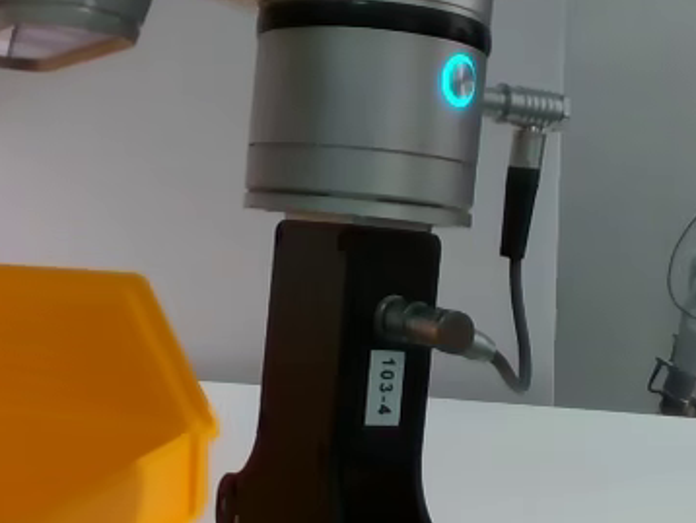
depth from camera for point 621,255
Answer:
94.9 inches
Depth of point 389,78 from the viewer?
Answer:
10.4 inches
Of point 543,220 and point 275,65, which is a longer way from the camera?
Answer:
point 543,220
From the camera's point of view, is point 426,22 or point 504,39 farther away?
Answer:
point 504,39
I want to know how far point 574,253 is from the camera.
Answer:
95.5 inches
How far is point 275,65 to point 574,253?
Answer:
86.7 inches
